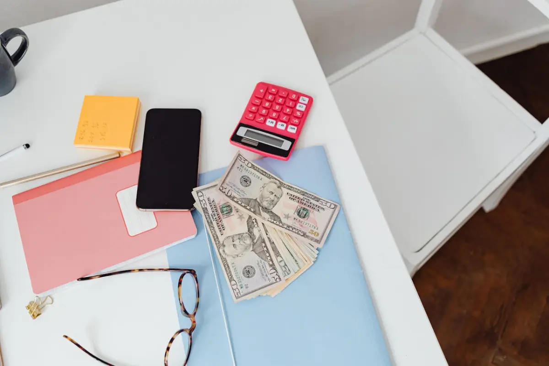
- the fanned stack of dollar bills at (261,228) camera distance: 78.0 cm
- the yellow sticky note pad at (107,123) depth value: 83.5 cm
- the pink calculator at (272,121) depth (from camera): 83.2 cm
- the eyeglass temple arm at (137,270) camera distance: 76.8 cm
